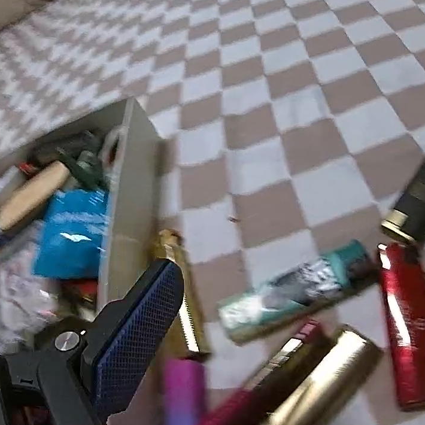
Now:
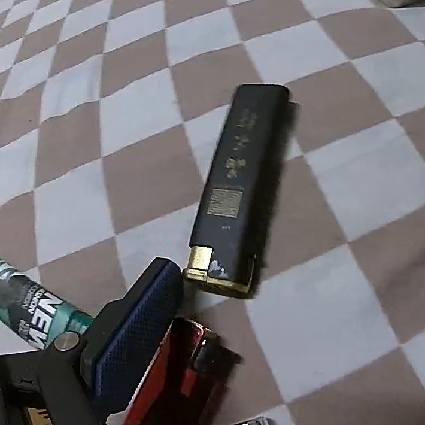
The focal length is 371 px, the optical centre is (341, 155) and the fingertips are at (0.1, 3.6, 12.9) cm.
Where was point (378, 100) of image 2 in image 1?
out of view
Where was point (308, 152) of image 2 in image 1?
out of view
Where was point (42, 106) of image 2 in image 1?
[277, 121]
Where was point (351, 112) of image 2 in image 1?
out of view
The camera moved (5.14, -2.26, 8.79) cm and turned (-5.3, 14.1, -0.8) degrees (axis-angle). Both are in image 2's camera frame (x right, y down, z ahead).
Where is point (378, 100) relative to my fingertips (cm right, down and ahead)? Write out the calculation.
Same point in image 1: out of view, so can't triangulate
Depth by eye ≈ 15.3 cm
Right of the camera = (x - centre x) · depth / focal length = (378 - 341) · 15.3 / 371 = 1.5 cm
Down from the camera = (y - centre y) · depth / focal length = (100 - 155) · 15.3 / 371 = -2.3 cm
Offset = (right, down, depth) - fingertips = (1.5, -2.3, 15.3) - (0.1, 3.6, 12.9) = (1.4, -5.9, 2.4) cm
Would closing now pinch that exact spot? no
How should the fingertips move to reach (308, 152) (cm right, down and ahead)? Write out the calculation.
Same point in image 1: out of view, so can't triangulate
Depth by eye ≈ 13.8 cm
Right of the camera = (x - centre x) · depth / focal length = (308 - 341) · 13.8 / 371 = -1.2 cm
Down from the camera = (y - centre y) · depth / focal length = (152 - 155) · 13.8 / 371 = -0.1 cm
Offset = (right, down, depth) - fingertips = (-1.2, -0.1, 13.8) - (0.1, 3.6, 12.9) = (-1.3, -3.7, 0.9) cm
Would closing now pinch that exact spot? no
